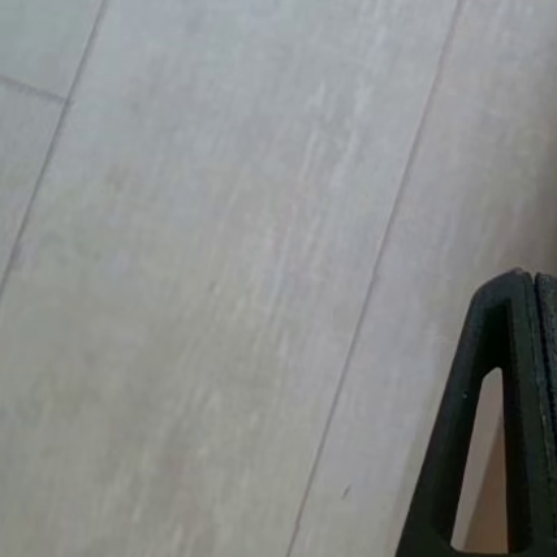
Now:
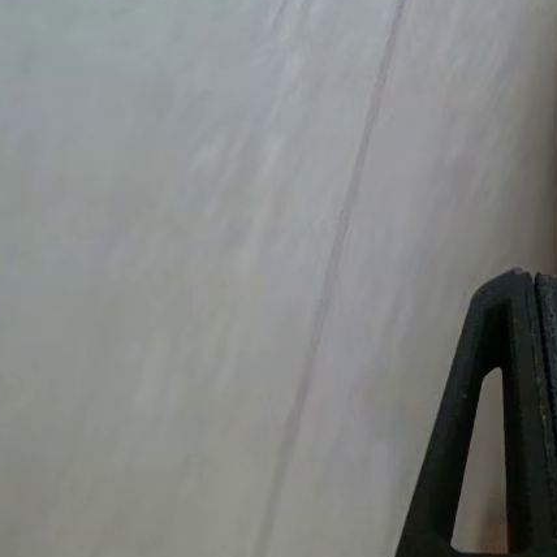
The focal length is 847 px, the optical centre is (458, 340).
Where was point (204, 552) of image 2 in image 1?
[294, 398]
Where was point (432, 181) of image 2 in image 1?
[479, 132]
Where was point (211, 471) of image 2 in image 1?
[303, 336]
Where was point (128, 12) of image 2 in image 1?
out of view
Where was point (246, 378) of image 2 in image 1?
[333, 267]
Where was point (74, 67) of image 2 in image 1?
[226, 26]
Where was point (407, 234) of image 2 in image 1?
[459, 171]
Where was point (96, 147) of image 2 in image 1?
[237, 85]
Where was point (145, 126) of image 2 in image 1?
[272, 73]
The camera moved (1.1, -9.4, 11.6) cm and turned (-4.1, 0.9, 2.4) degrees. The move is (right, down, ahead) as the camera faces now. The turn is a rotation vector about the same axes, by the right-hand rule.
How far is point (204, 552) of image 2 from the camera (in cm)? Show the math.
Same point in image 1: (294, 398)
Lens distortion: small
Without the rotation = (294, 398) rotated by (4.1, -0.9, -2.4) degrees = (282, 344)
Disparity in y = 344 - 552 = -208 px
Pixels from centre = 344 - 340 = 4 px
Depth = (focal length * move down - pixels from centre * move ahead) / disparity = (847 * (-9.4) - 4 * 11.6) / (-208) = (-7961.8 - 46.4) / (-208) = -8008.2 / (-208) = 38.5 cm
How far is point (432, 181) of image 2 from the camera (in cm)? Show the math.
Same point in image 1: (479, 132)
Lens distortion: small
Without the rotation = (479, 132) rotated by (4.1, -0.9, -2.4) degrees = (456, 66)
Disparity in y = 66 - 181 = -115 px
Pixels from centre = 66 - 340 = -274 px
Depth = (focal length * move down - pixels from centre * move ahead) / disparity = (847 * (-9.4) - (-274) * 11.6) / (-115) = (-7961.8 - (-3178.4)) / (-115) = -4783.4 / (-115) = 41.6 cm
